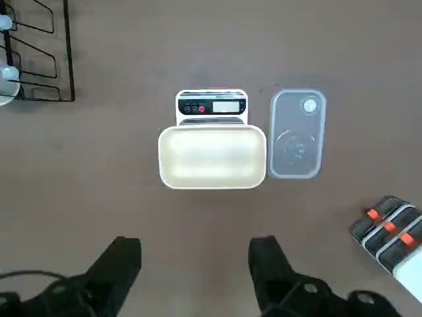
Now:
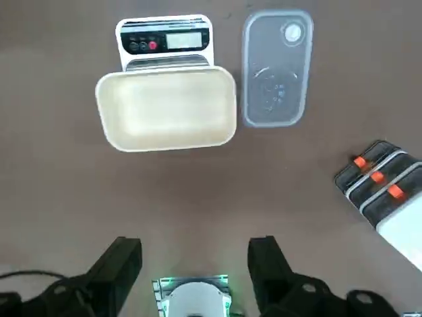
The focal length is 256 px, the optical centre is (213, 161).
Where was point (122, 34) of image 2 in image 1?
[179, 100]
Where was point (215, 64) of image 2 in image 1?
[249, 124]
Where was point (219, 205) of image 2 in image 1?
[244, 249]
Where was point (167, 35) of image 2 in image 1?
[213, 102]
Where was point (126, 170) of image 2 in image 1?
[165, 209]
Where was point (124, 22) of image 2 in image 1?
[183, 91]
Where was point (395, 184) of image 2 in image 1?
[407, 233]
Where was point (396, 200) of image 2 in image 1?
[409, 246]
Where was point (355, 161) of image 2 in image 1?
[369, 213]
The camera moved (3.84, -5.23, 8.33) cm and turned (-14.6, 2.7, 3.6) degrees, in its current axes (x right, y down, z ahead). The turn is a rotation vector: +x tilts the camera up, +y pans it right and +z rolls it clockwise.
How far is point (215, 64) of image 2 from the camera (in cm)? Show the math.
Match in image 1: (249, 124)
Lens distortion: small
Without the rotation = (249, 124) rotated by (14.6, -2.7, -3.6) degrees = (234, 52)
Disparity in x = 234 - 215 = 19 px
Pixels from centre = 234 - 213 = 21 px
Depth = (focal length * move right - pixels from centre * move ahead) / disparity = (256 * 3.84 - 21 * 8.33) / 19 = (983.04 - 174.93) / 19 = 808.11 / 19 = 42.5 cm
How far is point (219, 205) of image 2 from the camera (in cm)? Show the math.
Match in image 1: (244, 249)
Lens distortion: small
Without the rotation = (244, 249) rotated by (14.6, -2.7, -3.6) degrees = (234, 179)
Disparity in y = 179 - 205 = -26 px
Pixels from centre = 179 - 161 = 18 px
Depth = (focal length * move down - pixels from centre * move ahead) / disparity = (256 * (-5.23) - 18 * 8.33) / (-26) = (-1338.88 - 149.94) / (-26) = -1488.82 / (-26) = 57.3 cm
